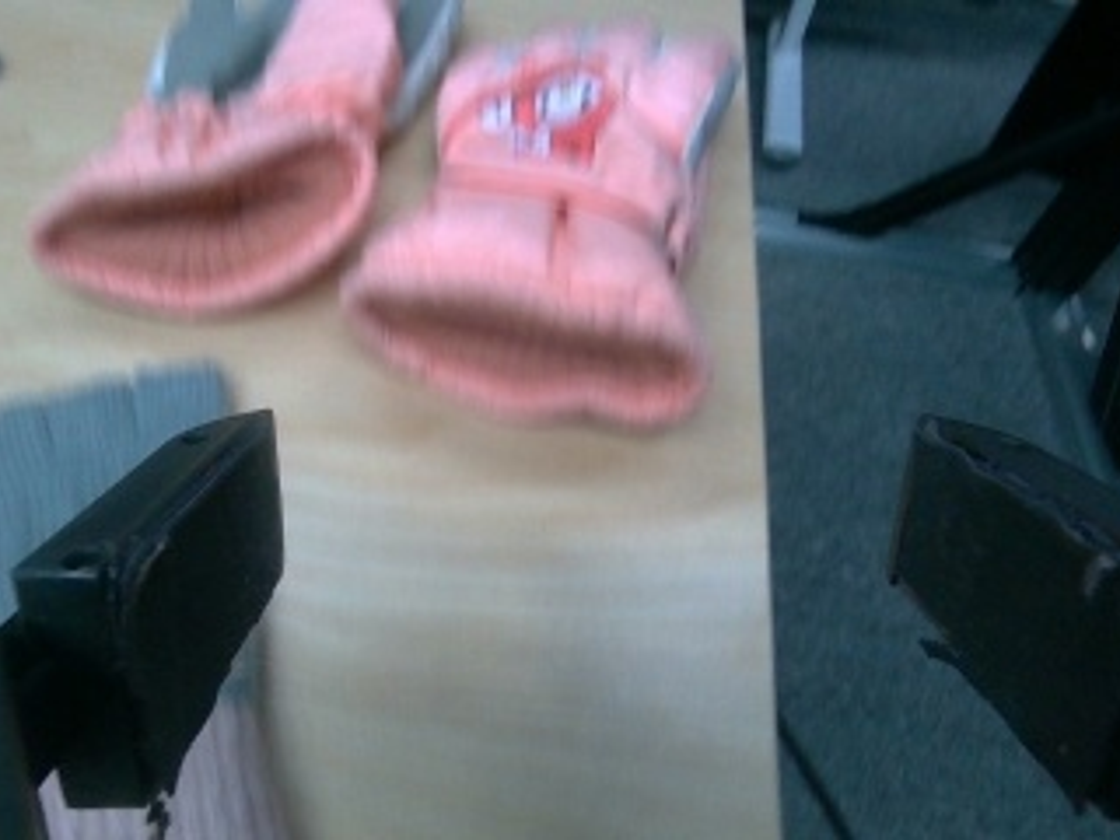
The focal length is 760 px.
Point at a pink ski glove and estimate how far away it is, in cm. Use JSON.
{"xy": [208, 211], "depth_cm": 22.6}
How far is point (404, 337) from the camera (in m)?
0.219
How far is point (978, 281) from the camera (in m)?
1.196
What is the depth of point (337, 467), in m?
0.209
